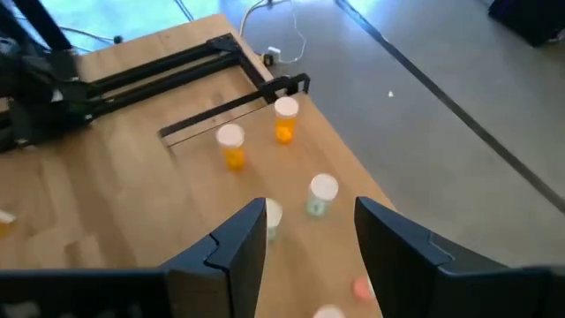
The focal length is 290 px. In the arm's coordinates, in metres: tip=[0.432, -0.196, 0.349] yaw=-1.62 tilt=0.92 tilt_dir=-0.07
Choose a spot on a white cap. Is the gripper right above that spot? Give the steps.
White cap: at (230, 132)
Spot straight below the gripper: (291, 288)
Error right in the image ≈ -0.066 m
Error up in the image ≈ 0.137 m
Image right, in the arm's axes = (cos(yaw), sin(yaw)) = (cos(-1.62), sin(-1.62)) = (-0.049, -0.999)
Image up, in the arm's axes = (-sin(yaw), cos(yaw)) = (0.999, -0.049)
Move = error right × image right + error up × image up = -0.066 × (-0.049, -0.999) + 0.137 × (0.999, -0.049) = (0.140, 0.059) m
Goal = tip + move = (0.432, -0.196) + (0.140, 0.059) = (0.572, -0.137) m
Distance to move = √(0.140² + 0.059²) = 0.152 m
Lined up (within 0.02 m)? 0.152 ≥ 0.02, so no
